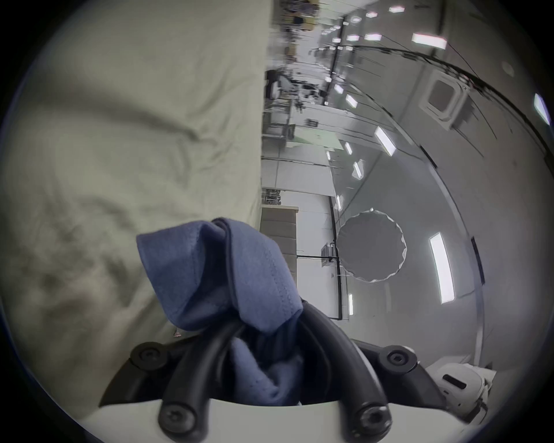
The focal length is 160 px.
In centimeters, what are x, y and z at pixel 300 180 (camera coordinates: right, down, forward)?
(49.3, -87.7, 333.7)

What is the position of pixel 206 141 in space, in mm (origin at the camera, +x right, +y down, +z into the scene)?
(-100, -115, 201)

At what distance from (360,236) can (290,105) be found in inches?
136.08

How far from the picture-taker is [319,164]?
3704mm

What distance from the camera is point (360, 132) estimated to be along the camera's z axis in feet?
17.731

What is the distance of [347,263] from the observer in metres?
1.666

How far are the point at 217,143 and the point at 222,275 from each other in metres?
0.238

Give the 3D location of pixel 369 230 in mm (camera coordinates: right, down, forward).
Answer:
(1048, 88, 1686)

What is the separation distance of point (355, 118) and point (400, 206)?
3743 mm

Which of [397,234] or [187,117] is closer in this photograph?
[187,117]

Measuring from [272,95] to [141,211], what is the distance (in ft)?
13.511

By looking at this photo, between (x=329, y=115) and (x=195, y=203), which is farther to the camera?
(x=329, y=115)

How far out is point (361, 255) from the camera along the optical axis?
64.20 inches

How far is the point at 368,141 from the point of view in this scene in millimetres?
5613

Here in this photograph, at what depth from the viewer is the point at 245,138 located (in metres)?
0.465

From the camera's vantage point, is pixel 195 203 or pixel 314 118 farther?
pixel 314 118

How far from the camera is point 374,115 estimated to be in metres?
5.150

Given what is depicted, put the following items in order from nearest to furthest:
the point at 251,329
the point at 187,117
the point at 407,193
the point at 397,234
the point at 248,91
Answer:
the point at 251,329, the point at 187,117, the point at 248,91, the point at 397,234, the point at 407,193

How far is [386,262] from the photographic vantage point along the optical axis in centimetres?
147.5

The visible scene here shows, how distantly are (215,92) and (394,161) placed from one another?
7344mm

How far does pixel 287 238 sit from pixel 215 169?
1.228 m

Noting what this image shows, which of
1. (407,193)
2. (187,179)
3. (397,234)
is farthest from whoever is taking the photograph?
(407,193)

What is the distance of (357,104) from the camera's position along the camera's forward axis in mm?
5170
